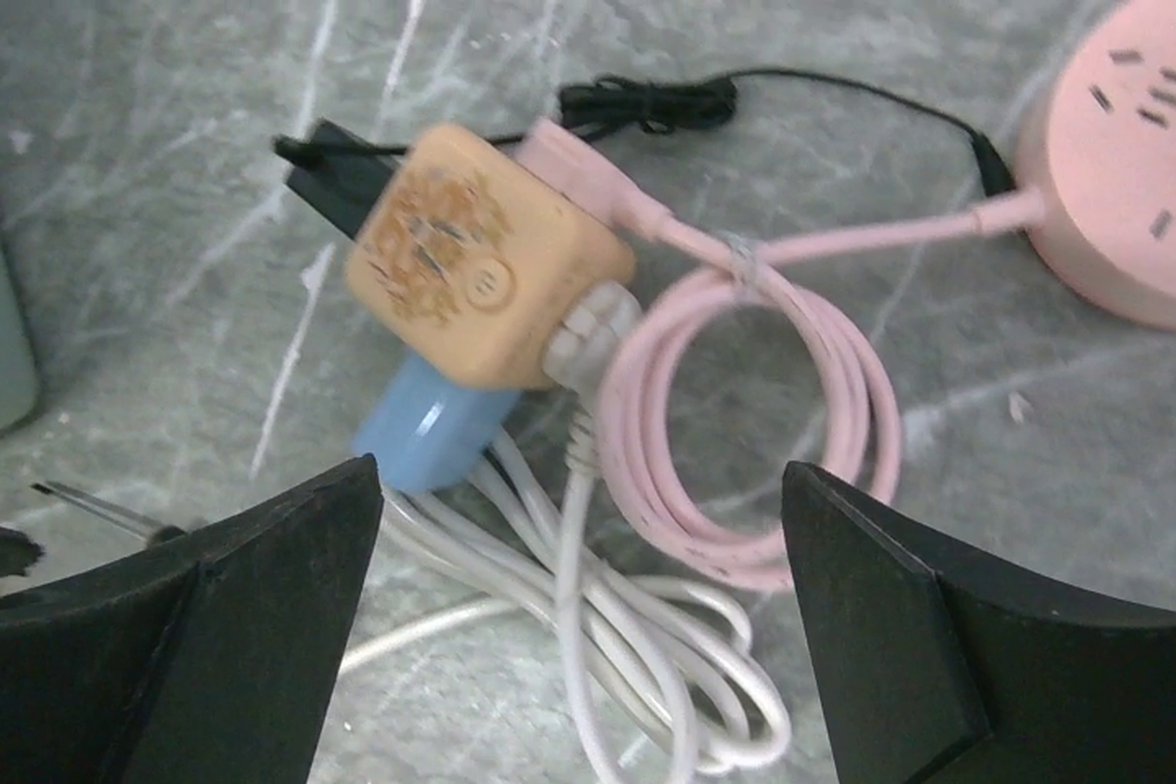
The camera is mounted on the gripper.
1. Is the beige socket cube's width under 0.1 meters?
Yes
